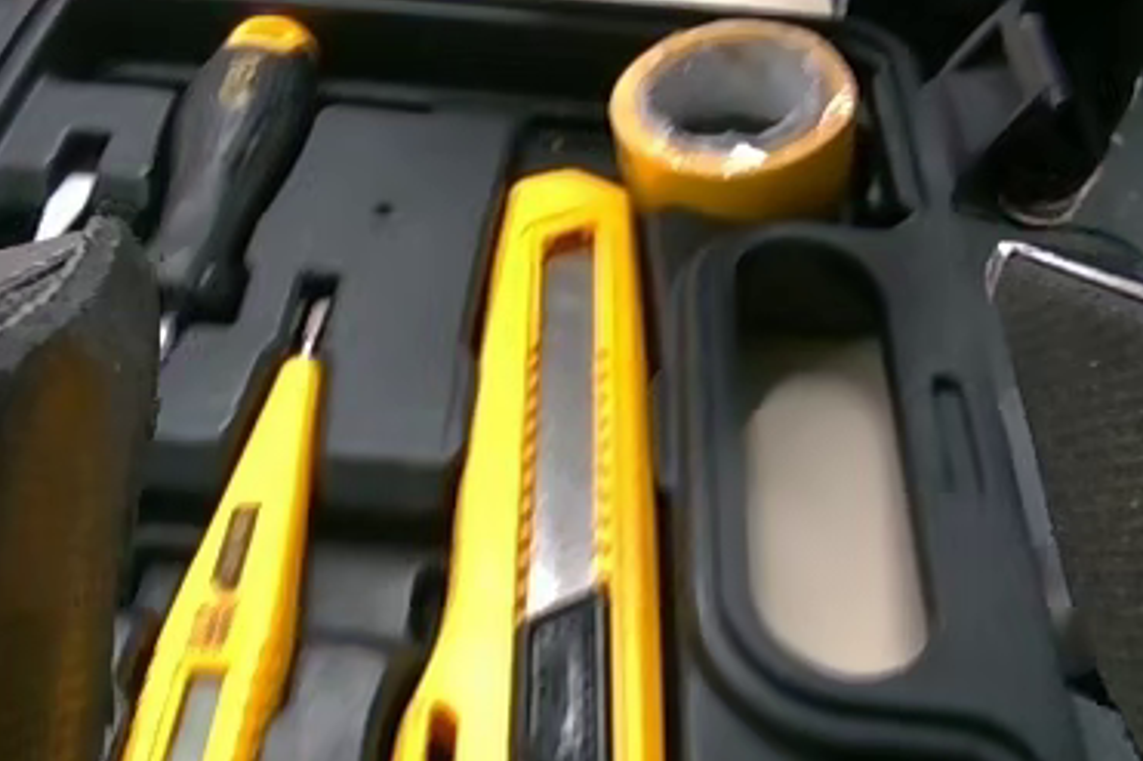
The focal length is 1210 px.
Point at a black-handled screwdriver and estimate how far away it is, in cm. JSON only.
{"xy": [241, 121], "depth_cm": 23.9}
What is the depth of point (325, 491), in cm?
19.2
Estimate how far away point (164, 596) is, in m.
0.187
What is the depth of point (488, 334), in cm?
21.1
